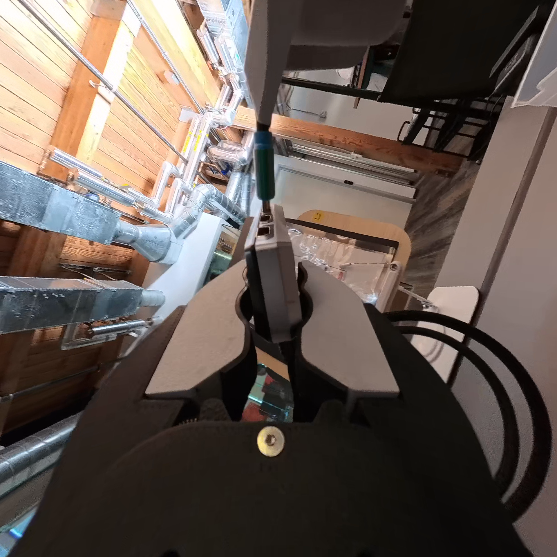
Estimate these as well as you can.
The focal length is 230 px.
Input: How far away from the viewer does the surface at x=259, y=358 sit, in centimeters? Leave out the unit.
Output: 49.5
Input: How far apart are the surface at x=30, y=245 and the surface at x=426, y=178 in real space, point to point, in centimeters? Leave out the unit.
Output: 489.9
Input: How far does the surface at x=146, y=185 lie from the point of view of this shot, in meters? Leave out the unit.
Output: 2.987
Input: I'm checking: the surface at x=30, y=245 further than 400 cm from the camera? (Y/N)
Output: N.
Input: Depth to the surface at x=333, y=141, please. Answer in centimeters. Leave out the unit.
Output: 277.4
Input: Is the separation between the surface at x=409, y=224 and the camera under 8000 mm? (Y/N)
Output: Y.
